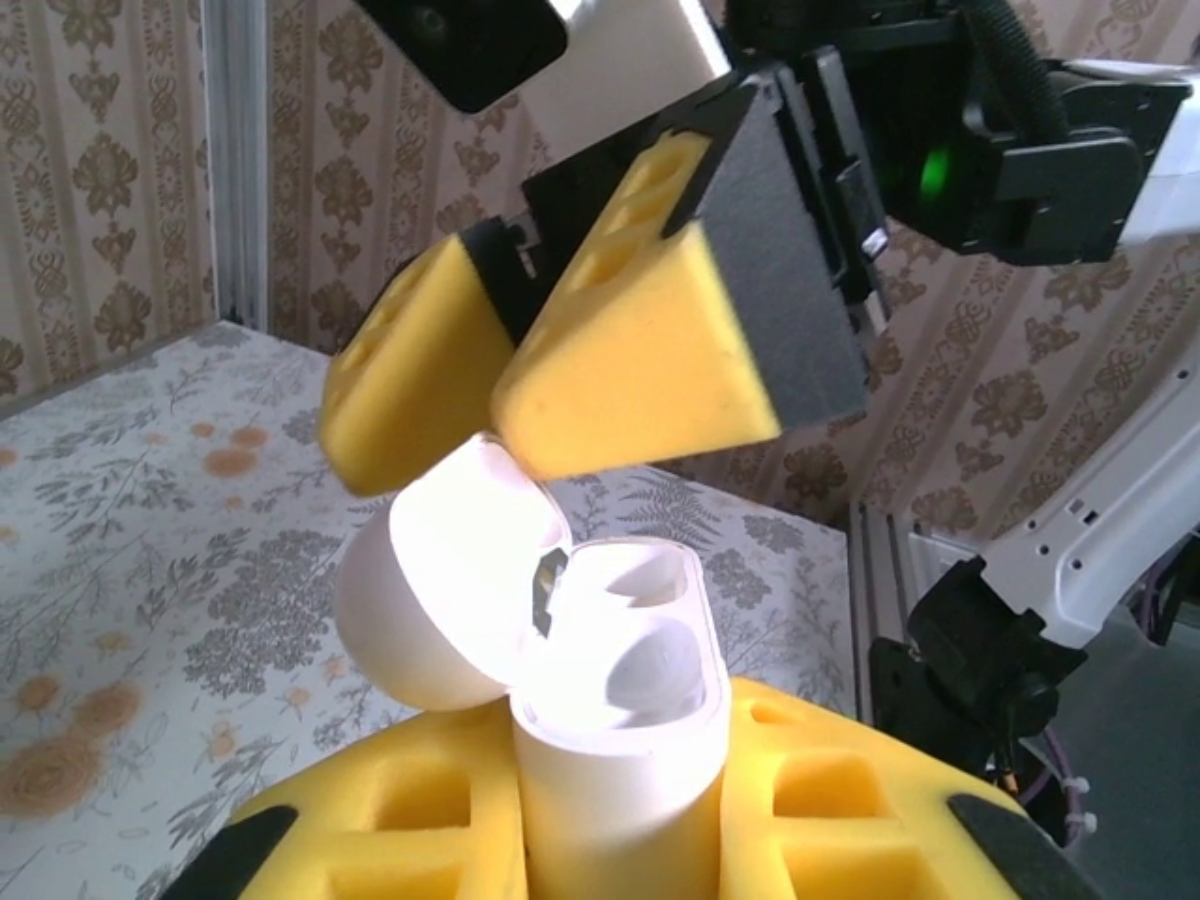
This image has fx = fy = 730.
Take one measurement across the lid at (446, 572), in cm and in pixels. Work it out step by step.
Actual size: about 1.9 cm
Edge pixels: (384, 510), (526, 652)
Apparent size = sqrt((526 - 384)^2 + (652 - 510)^2) = 201 px
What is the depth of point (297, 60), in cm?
71.6
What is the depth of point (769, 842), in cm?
5.7
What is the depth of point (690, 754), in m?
0.063
